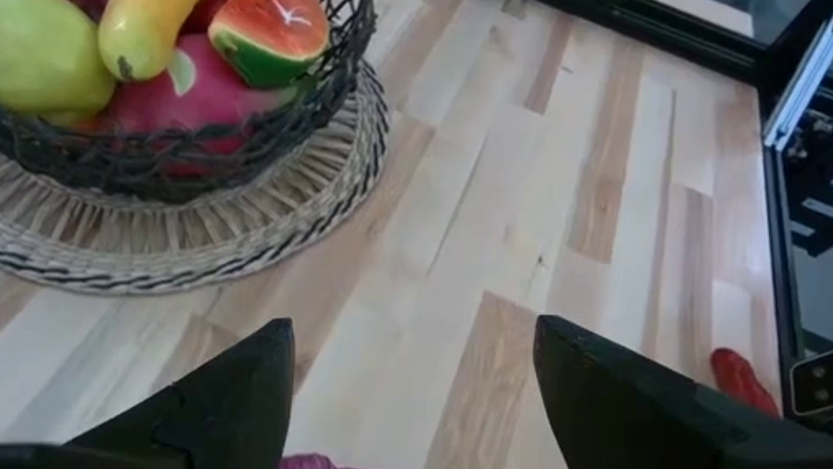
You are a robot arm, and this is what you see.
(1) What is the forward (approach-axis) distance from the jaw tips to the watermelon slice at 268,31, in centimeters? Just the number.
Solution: 26.7
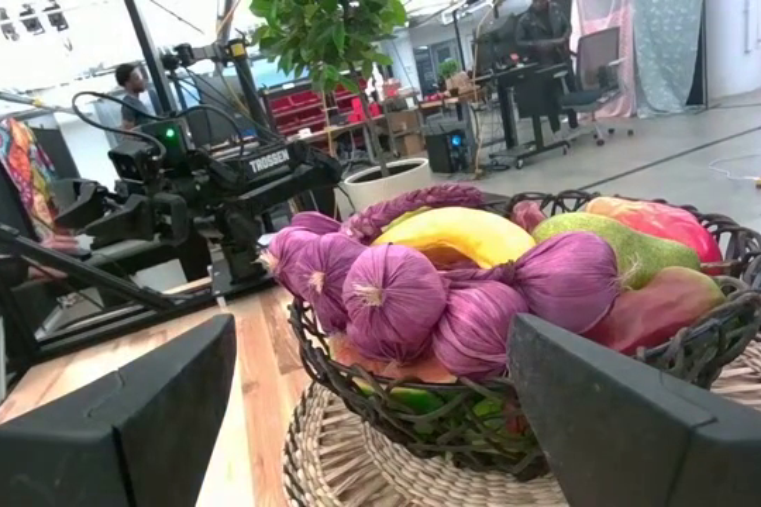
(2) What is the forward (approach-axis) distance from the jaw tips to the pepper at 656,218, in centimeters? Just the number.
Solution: 20.0
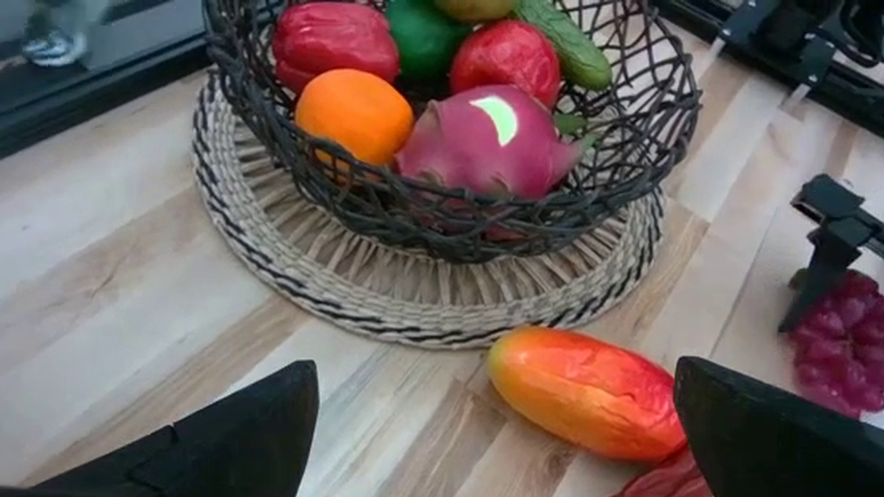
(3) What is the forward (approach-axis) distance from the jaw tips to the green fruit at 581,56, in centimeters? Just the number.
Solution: 35.2
